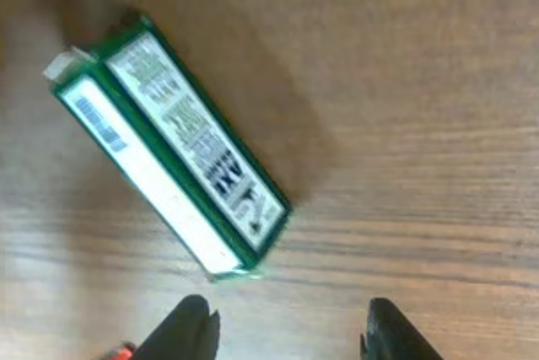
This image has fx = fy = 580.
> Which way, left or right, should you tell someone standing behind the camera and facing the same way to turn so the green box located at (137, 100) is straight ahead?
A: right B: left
B
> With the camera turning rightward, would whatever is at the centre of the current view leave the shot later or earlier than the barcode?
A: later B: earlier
A
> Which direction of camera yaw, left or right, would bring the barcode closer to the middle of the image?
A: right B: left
B
